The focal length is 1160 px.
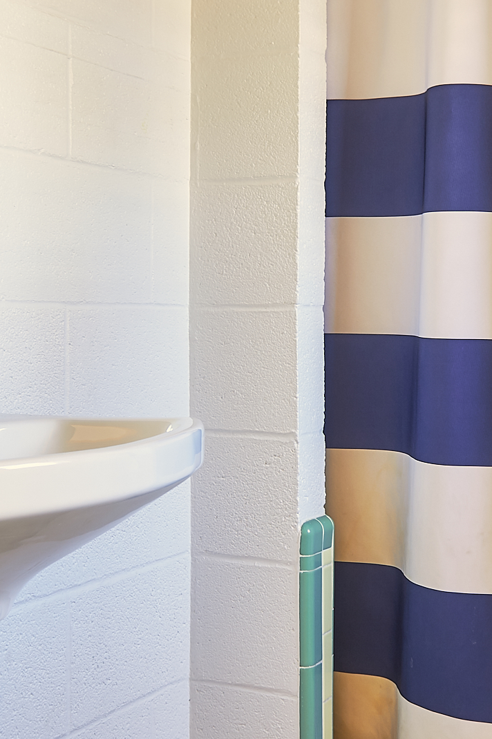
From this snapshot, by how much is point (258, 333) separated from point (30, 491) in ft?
3.16

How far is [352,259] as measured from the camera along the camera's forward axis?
75.6 inches

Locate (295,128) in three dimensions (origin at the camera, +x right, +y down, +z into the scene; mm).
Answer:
(77, -375, 1784)

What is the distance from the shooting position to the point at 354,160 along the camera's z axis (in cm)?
190

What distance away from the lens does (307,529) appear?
181 centimetres

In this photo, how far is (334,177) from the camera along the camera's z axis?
6.28 ft

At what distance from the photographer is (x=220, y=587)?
6.14 ft

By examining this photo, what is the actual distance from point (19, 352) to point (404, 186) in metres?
0.70

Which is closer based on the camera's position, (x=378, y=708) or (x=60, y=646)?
(x=60, y=646)

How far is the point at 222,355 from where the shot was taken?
1.85 meters

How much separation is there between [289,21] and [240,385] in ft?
1.89

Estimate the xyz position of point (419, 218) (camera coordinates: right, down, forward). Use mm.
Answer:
(282, -245, 1861)

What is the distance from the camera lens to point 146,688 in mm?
1798

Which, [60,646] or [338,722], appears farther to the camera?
[338,722]

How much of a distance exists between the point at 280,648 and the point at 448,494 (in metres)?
0.36

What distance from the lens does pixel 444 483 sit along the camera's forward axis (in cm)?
182

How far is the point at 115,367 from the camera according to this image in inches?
67.8

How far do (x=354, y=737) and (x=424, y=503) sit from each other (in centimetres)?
43

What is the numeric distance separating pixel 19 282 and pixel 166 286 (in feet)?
1.09

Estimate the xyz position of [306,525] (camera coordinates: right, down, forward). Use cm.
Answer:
(10, 24, 181)
